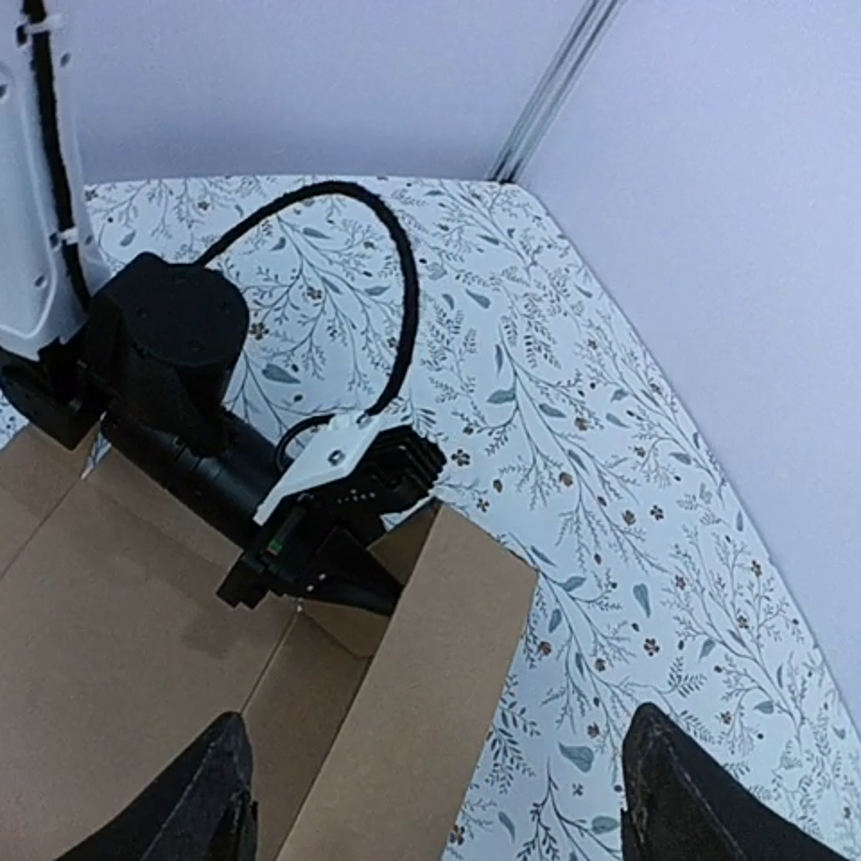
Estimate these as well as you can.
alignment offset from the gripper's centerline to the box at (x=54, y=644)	23 cm left and 17 cm down
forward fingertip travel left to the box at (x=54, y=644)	17 cm
